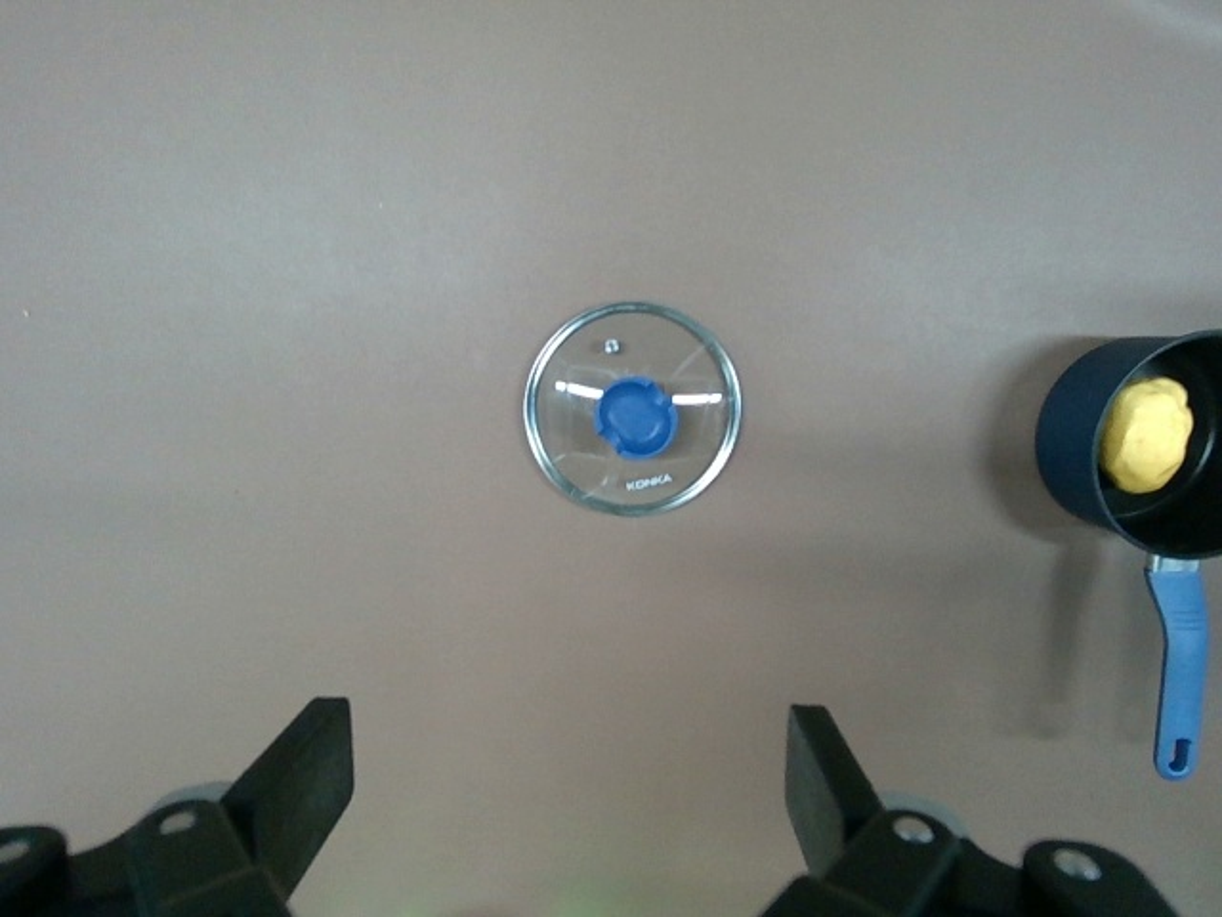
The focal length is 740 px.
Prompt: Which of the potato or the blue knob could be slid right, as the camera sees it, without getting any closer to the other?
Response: the potato

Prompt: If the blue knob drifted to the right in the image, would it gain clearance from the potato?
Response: no

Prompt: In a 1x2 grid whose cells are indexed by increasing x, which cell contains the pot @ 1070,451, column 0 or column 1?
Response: column 1

